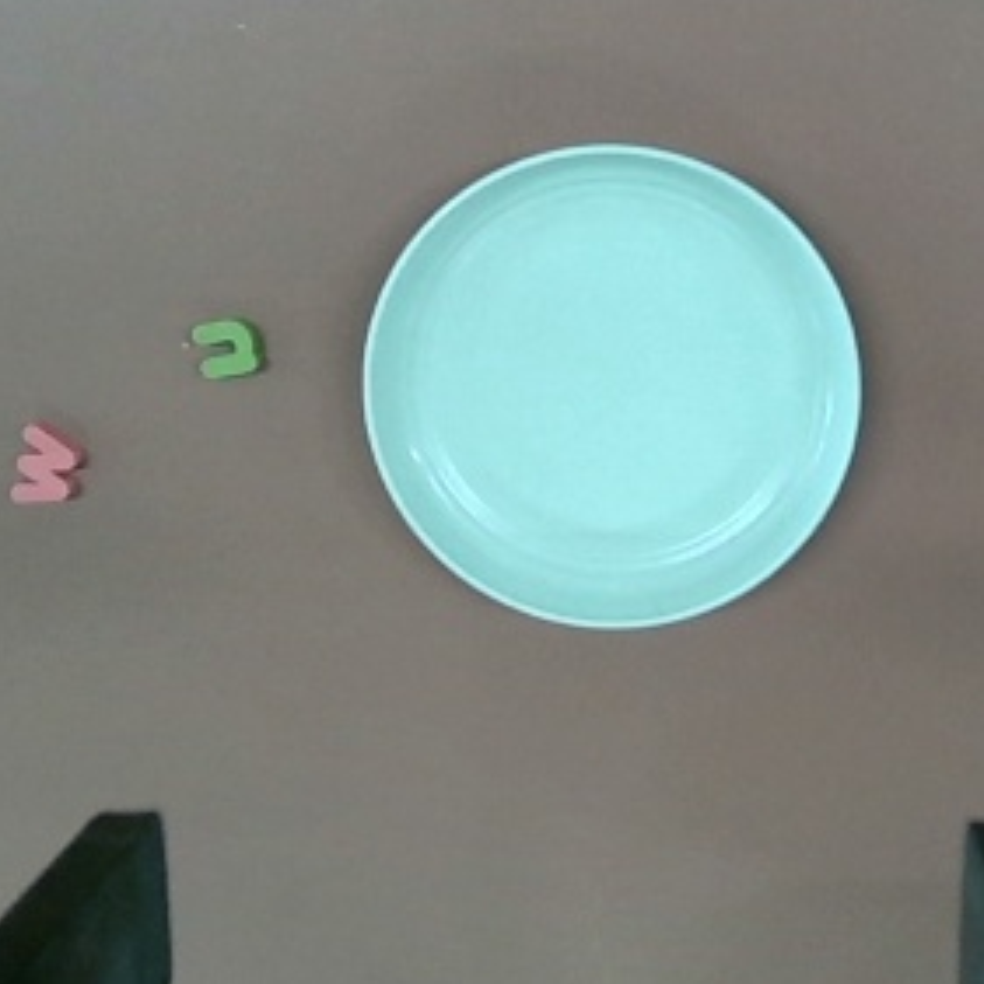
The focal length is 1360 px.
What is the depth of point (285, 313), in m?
0.563
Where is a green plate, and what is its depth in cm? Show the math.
Location: (614, 386)
Edge pixels: (362, 386), (863, 386)
Size in pixels = 863 − 362 = 501 px
Physical size ≈ 20.0 cm
Distance = focal length × physical size / size in pixels = 1360 × 20.0 / 501 = 54.3 cm
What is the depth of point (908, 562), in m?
0.578
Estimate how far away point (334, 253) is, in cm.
55.7
